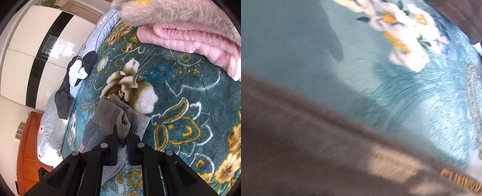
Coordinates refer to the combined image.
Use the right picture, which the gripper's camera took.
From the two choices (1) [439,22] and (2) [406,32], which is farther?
(1) [439,22]

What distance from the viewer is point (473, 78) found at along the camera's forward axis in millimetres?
349

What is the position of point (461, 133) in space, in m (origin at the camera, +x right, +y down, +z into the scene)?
(0.150, 0.048, 0.264)

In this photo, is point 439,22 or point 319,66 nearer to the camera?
point 319,66

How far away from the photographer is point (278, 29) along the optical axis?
0.499 feet

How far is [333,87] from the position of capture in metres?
0.17

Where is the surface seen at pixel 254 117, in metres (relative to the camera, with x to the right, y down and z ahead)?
(-0.064, 0.008, 0.106)

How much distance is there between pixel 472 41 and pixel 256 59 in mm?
320

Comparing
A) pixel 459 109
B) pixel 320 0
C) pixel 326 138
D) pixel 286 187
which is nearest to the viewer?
pixel 286 187

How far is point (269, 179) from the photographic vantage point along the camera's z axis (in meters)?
0.10

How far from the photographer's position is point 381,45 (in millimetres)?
216

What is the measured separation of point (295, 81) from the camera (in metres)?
0.15

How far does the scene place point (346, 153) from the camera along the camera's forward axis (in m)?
0.13

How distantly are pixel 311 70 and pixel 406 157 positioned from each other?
10.9 cm

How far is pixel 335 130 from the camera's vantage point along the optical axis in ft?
0.42

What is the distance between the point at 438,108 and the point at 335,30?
16.1cm

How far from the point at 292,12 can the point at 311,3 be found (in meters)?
0.03

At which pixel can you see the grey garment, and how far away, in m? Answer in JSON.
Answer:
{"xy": [261, 157], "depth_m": 0.102}
